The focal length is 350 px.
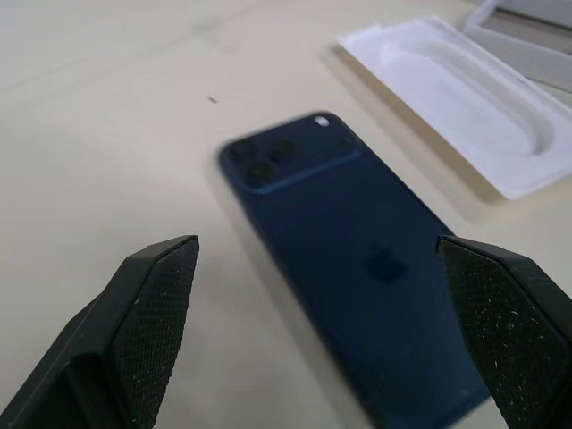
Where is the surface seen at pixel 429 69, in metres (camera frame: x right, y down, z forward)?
(0.096, -0.098, 0.233)

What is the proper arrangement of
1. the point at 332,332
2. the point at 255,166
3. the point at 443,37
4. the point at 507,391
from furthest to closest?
the point at 443,37, the point at 255,166, the point at 332,332, the point at 507,391

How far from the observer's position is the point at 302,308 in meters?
0.136

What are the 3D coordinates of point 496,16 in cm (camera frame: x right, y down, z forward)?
(16.4, -15.6, 27.0)

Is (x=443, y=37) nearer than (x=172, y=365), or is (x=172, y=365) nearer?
(x=172, y=365)

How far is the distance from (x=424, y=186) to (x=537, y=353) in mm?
127

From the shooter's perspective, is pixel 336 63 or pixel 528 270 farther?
pixel 336 63

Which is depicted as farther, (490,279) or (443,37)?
(443,37)

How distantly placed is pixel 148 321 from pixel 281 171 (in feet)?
0.373

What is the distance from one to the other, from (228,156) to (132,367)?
0.126m

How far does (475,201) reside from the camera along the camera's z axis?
0.577ft

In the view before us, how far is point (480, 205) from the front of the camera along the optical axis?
17.5 cm

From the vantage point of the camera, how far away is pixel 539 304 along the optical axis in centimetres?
6.3

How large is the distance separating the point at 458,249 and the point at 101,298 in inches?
3.30

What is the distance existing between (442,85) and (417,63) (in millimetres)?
27

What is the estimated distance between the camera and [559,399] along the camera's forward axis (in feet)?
0.188

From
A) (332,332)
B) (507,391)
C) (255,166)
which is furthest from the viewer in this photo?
(255,166)

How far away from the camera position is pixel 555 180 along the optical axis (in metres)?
0.170

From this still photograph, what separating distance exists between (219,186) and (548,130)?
0.183 m

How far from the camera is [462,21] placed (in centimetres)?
27.2

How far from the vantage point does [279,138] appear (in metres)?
0.184

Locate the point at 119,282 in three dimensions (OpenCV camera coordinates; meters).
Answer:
(-0.032, 0.013, 0.068)

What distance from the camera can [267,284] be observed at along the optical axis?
0.471ft
